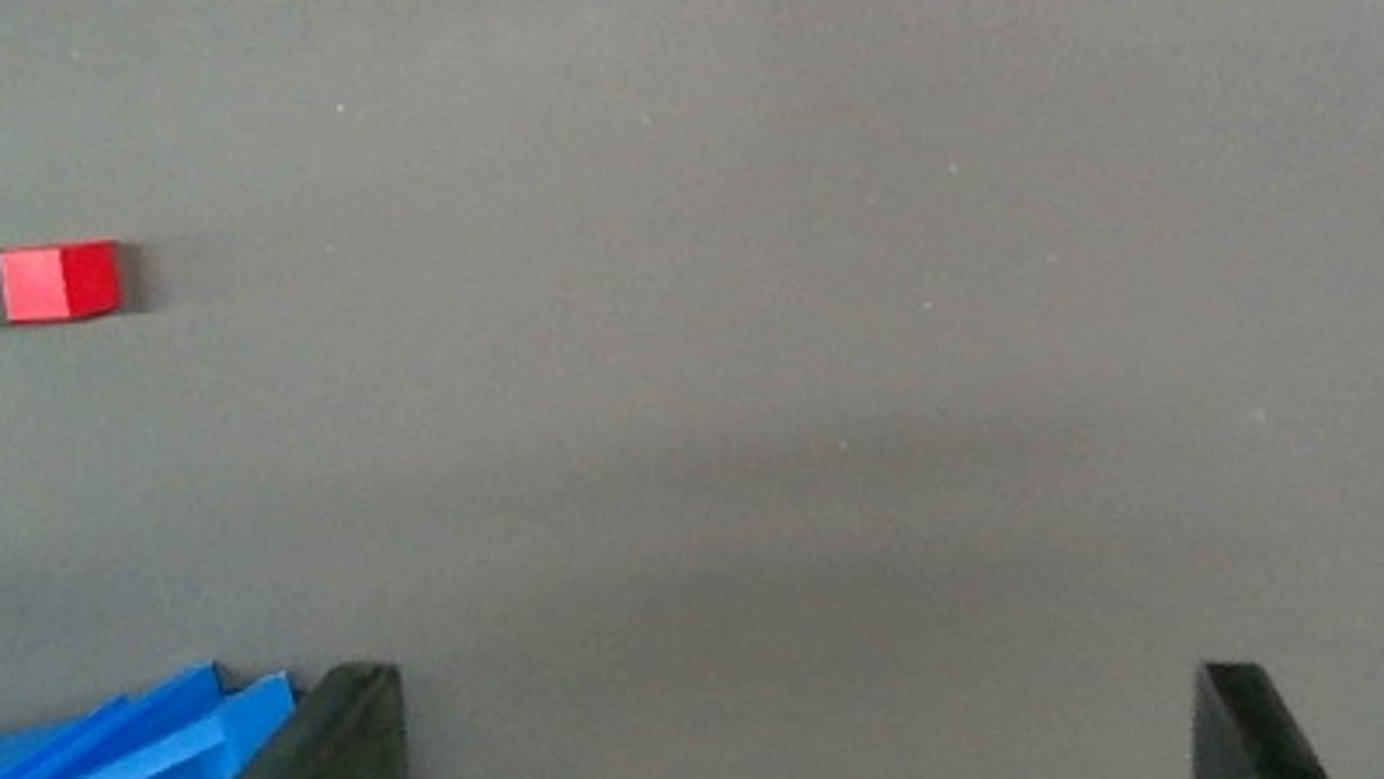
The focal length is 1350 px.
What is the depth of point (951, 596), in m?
0.64
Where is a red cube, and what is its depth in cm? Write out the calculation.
Location: (53, 283)
Endpoints: (4, 288), (115, 278)
Size in the image = sqrt((115 - 4)^2 + (288 - 278)^2) = 111 px
Physical size ≈ 5.3 cm
Depth = focal length * physical size / size in the image = 1350 * 5.3 / 111 = 64.5 cm
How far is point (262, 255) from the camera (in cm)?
67.0
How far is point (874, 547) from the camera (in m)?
0.64
